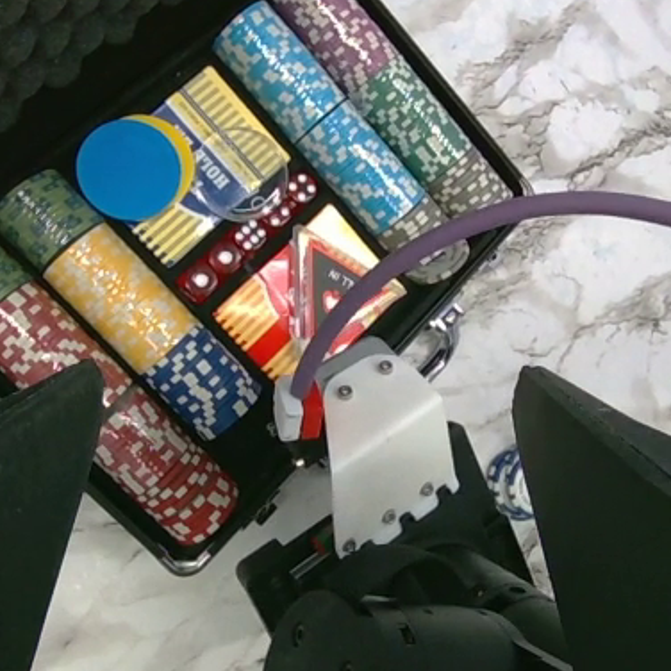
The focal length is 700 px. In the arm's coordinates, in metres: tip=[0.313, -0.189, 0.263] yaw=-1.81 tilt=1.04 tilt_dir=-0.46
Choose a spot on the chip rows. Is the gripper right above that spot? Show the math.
Chip rows: pixel (145, 350)
Spot straight below the gripper: (175, 383)
Offset right in the picture: about -0.015 m
Offset up in the picture: about 0.016 m
Picture right, in the arm's axes = (cos(yaw), sin(yaw)) = (cos(-1.81), sin(-1.81)) = (-0.237, -0.972)
Picture up, in the arm's axes = (-sin(yaw), cos(yaw)) = (0.972, -0.237)
Move = offset right * picture right + offset up * picture up = -0.015 * (-0.237, -0.972) + 0.016 * (0.972, -0.237) = (0.019, 0.011) m
Target = tip + move = (0.313, -0.189) + (0.019, 0.011) = (0.332, -0.178) m
Distance to move = sqrt(0.019^2 + 0.011^2) = 0.022 m
Lined up (within 0.02 m)? 0.022 >= 0.02, so no
